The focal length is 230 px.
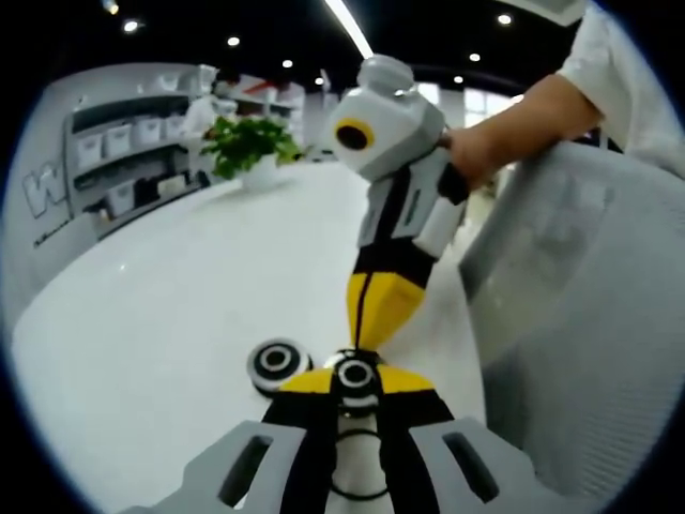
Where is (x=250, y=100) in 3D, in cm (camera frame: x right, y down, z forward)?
(-132.6, -220.1, 229.1)

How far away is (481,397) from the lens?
0.375ft

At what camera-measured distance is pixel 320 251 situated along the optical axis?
306 mm

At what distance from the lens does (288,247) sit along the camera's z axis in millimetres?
321

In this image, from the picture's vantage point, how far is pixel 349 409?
0.109 meters

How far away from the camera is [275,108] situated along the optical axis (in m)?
3.052

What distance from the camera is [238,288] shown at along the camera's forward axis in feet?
0.770

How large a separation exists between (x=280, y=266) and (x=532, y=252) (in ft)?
0.939

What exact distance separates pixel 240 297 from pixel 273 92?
3.724 metres

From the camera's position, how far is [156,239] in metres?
0.413

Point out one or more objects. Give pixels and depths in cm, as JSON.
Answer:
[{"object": "small metal wheel", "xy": [353, 376], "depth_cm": 12.3}, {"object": "potted plant", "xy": [250, 145], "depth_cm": 62.9}]

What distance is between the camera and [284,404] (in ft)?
0.233

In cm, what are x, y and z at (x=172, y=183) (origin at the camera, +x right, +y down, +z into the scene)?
(-183.4, -82.9, 174.4)

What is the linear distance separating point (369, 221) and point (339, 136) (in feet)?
0.220

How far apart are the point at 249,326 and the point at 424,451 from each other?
0.177 metres

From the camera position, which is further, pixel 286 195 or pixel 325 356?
pixel 286 195

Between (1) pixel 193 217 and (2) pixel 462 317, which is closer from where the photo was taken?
(2) pixel 462 317

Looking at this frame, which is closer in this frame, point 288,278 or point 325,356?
point 325,356
